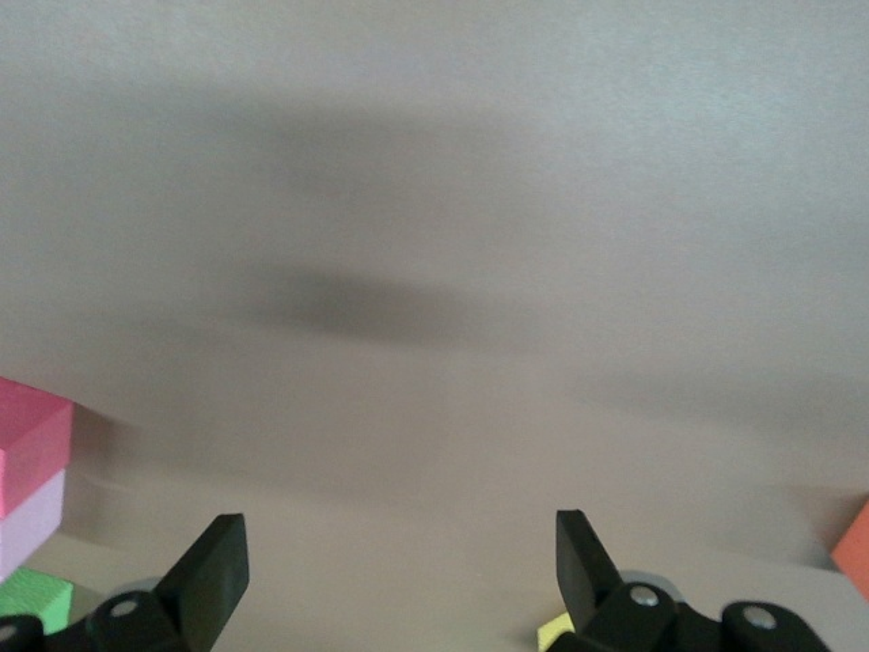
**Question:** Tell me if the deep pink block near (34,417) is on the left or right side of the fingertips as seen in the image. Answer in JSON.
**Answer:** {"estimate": "left"}

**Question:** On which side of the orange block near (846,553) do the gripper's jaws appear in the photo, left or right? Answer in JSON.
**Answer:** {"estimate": "left"}

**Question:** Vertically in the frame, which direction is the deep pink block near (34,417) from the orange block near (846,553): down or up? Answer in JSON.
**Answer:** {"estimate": "up"}

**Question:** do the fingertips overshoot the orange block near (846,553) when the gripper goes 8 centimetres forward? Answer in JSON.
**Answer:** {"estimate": false}

